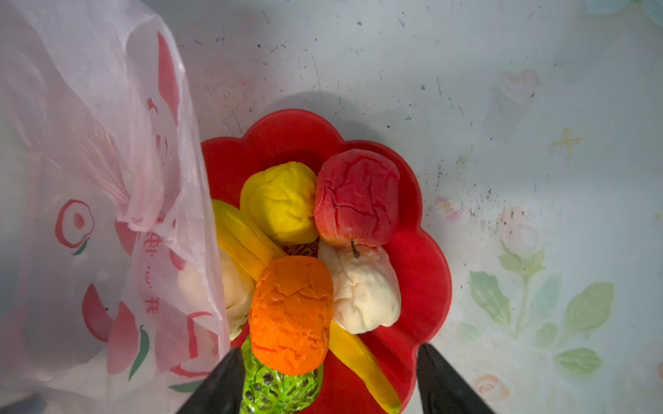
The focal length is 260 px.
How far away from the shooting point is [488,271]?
24.5 cm

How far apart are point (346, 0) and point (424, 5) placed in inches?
3.18

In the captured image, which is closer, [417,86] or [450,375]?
[450,375]

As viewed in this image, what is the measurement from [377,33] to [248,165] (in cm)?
18.5

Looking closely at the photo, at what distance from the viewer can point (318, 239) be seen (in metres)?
0.213

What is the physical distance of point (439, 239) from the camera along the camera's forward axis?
0.250 m

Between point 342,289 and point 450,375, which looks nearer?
point 450,375

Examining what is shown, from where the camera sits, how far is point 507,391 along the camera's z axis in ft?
0.779

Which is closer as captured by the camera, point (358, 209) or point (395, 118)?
point (358, 209)

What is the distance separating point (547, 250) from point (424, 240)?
136mm

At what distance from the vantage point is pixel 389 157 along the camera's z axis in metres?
0.206

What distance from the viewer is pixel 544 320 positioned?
239 mm

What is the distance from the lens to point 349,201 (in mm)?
176

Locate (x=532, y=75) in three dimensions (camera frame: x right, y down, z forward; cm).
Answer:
(19.5, -11.9, 25.4)

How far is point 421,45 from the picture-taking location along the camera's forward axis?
0.265m

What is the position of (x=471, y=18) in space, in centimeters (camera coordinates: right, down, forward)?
(14.1, -17.8, 26.3)

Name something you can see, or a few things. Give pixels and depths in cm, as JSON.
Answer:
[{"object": "red apple", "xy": [358, 199], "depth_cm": 17.5}, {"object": "green ball", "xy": [276, 392], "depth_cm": 17.8}, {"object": "red dish", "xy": [423, 265], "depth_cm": 20.5}, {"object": "banana", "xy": [364, 368], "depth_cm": 18.5}]

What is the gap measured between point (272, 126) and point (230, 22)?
15.3cm
